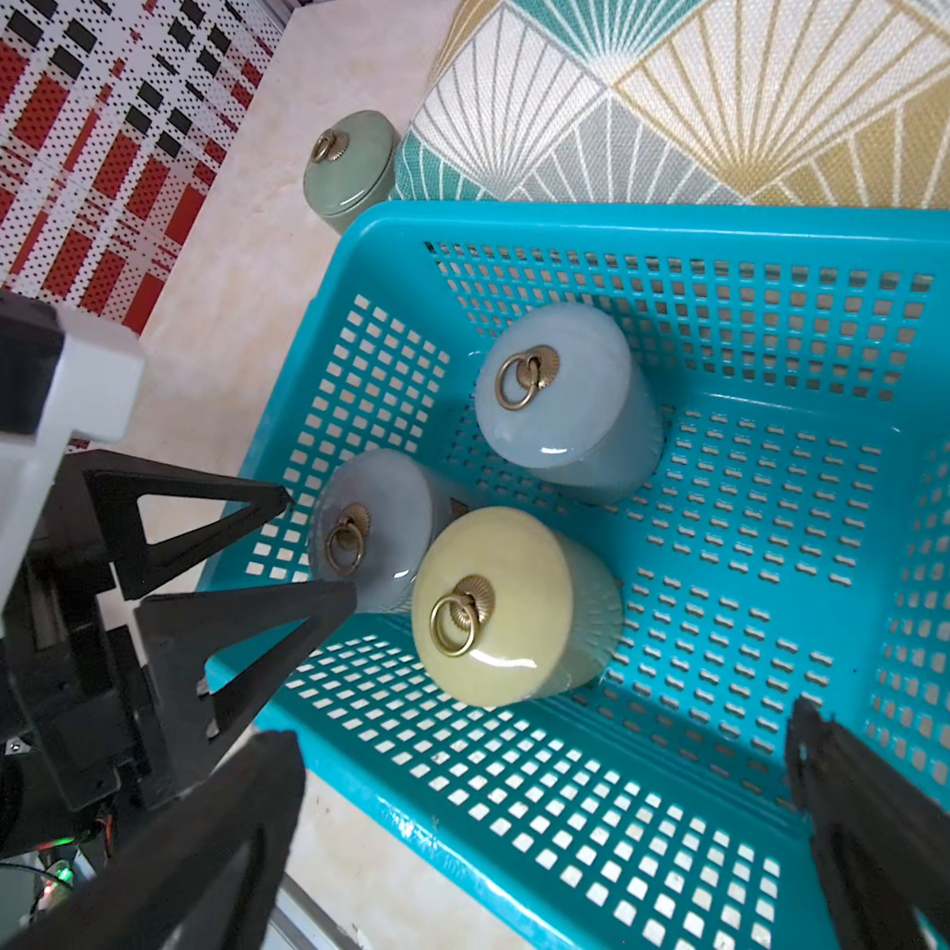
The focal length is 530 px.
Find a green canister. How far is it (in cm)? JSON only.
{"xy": [349, 172], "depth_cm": 36.4}
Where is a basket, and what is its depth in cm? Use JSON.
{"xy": [861, 549], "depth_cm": 26.0}
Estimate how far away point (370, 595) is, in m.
0.262
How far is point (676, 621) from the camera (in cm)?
28.4
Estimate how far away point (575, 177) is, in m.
0.250
